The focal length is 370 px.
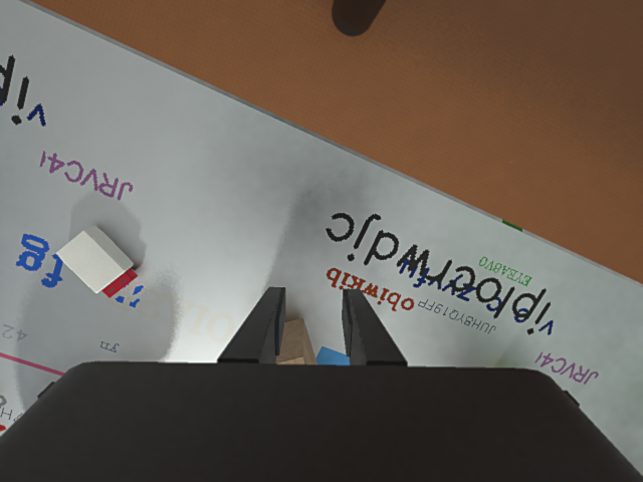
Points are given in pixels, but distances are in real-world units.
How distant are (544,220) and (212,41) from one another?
870 millimetres

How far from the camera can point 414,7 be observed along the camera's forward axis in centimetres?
76.4

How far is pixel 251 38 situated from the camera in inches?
30.12

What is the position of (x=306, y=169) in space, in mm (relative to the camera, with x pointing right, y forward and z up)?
(-8, 196, 38)

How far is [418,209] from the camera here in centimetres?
20.5

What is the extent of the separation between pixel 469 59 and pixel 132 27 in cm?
71.1

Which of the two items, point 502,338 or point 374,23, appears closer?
point 502,338

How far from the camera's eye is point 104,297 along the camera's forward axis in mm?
210

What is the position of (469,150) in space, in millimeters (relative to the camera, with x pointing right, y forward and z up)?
(344, 851, 211)

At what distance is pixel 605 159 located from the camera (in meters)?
0.873

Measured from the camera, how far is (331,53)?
78.0 centimetres

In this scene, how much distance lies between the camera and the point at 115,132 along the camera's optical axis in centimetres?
18.6

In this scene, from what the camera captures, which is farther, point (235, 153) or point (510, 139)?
point (510, 139)

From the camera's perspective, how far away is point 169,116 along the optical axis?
7.30 inches

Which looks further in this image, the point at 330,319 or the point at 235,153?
the point at 330,319

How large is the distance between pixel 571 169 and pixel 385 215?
0.888 meters

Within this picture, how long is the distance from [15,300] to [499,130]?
0.908 metres
